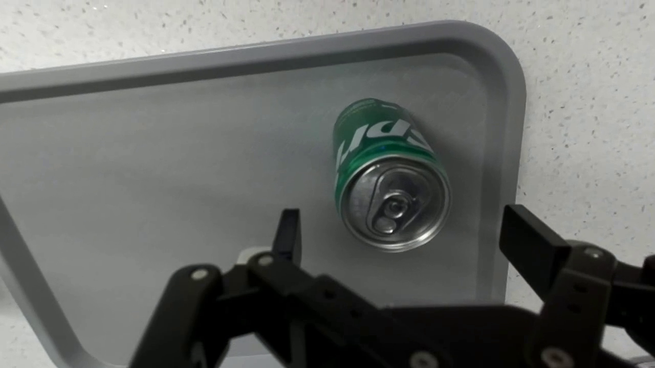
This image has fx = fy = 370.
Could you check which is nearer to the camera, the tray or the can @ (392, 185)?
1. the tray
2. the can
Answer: 2.
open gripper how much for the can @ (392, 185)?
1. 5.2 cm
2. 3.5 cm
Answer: 1.
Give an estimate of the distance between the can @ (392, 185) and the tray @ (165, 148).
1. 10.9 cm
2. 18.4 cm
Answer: 2.
